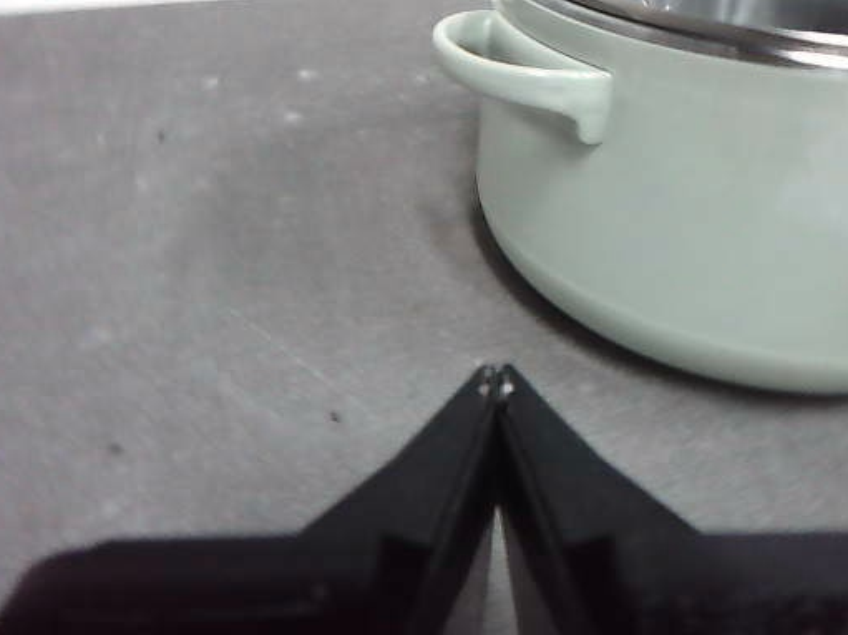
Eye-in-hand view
Prompt: What's the distance from my viewpoint to the pot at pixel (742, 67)?
(A) 0.320 metres
(B) 0.211 metres
(C) 0.139 metres
(D) 0.485 metres
Response: B

Prompt: aligned with the pot within 0.05 metres?
(A) Yes
(B) No
Response: B

